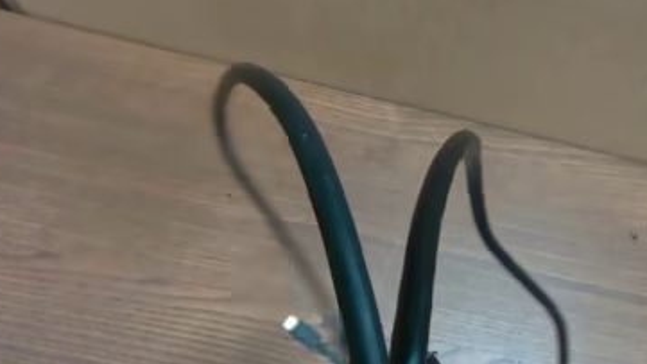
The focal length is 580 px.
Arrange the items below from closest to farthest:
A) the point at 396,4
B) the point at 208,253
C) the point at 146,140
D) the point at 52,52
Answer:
1. the point at 396,4
2. the point at 208,253
3. the point at 146,140
4. the point at 52,52

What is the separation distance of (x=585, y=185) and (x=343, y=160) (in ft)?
0.896

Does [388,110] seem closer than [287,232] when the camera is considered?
No

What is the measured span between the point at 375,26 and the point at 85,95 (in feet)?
1.068

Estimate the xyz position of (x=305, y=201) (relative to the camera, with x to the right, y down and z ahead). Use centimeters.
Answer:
(-1.6, 2.0, 61.2)

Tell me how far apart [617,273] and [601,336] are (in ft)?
0.236

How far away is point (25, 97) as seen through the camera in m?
0.663

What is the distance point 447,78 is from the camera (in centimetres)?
60.8

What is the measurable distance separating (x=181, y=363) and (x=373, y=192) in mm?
245

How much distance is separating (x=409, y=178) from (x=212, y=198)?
20.6cm

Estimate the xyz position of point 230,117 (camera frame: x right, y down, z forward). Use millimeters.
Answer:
(-99, -71, 656)

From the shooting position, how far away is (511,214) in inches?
23.92

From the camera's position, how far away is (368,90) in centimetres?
66.4

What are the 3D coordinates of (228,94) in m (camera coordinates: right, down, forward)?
(-0.102, -0.098, 0.666)

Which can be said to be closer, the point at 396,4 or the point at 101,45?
the point at 396,4

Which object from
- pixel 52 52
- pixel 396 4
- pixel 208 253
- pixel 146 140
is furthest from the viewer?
pixel 52 52

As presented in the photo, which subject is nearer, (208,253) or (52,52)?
(208,253)

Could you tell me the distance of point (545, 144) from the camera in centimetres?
64.6

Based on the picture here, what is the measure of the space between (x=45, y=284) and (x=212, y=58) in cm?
29.3

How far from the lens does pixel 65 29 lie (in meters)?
0.706

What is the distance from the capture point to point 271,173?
0.627 meters

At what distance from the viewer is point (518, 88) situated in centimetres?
59.1

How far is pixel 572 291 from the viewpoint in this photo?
0.570 metres
